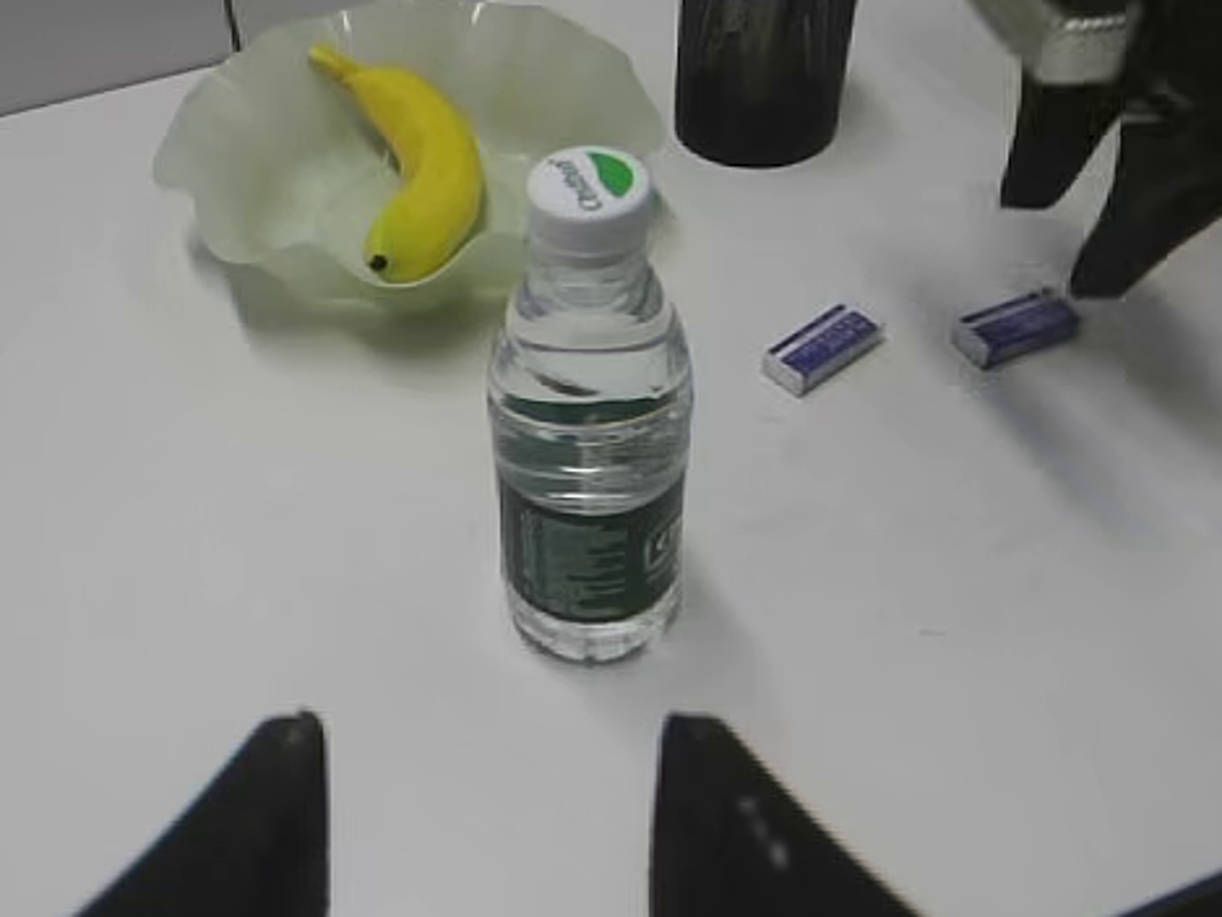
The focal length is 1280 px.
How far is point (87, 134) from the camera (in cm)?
66.6
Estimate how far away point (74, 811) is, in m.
0.398
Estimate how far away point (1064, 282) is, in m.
0.528
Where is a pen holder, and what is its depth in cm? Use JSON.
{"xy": [769, 29], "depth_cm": 55.3}
